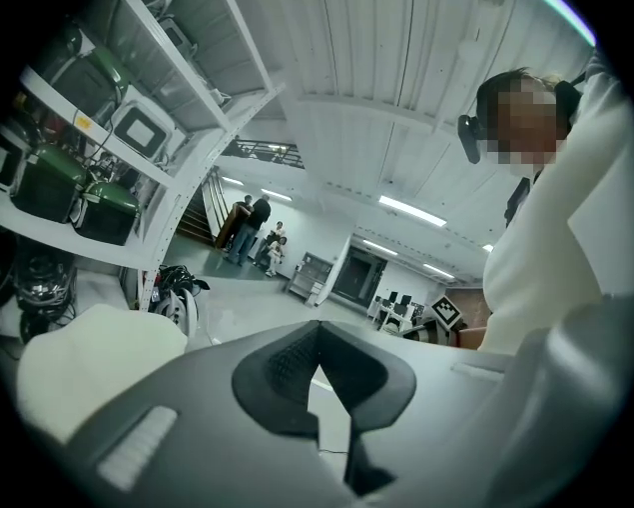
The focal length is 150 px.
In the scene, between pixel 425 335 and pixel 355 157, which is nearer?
pixel 425 335

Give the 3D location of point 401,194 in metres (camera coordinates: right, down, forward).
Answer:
(1.546, -1.077, 2.449)

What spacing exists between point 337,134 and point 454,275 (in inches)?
205.28

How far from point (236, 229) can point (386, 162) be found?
3.574 meters

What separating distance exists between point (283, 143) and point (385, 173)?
11.359 feet

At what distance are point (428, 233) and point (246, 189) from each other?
5248 mm

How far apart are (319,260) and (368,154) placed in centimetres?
270.9

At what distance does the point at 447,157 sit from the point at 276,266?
13.622ft

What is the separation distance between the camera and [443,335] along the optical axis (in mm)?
226

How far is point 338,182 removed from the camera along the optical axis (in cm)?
300.3

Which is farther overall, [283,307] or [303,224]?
[303,224]

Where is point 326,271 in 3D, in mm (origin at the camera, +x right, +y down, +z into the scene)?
(259, 454, 3928)

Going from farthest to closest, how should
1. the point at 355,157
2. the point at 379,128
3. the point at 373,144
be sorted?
the point at 355,157, the point at 373,144, the point at 379,128

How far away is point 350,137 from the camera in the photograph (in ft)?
5.881

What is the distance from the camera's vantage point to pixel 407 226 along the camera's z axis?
3214mm

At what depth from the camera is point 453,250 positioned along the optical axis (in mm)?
3053

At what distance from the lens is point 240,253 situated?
303.3 cm

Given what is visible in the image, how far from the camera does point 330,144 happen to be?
2078 millimetres

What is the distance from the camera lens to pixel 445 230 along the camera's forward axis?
2.664m

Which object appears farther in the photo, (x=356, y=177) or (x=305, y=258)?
(x=305, y=258)

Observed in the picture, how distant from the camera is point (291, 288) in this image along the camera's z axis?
388.5 cm

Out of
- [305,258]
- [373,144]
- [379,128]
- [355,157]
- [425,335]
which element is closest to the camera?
[425,335]

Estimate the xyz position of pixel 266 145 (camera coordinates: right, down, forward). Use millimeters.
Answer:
(-1629, -3431, 4082)
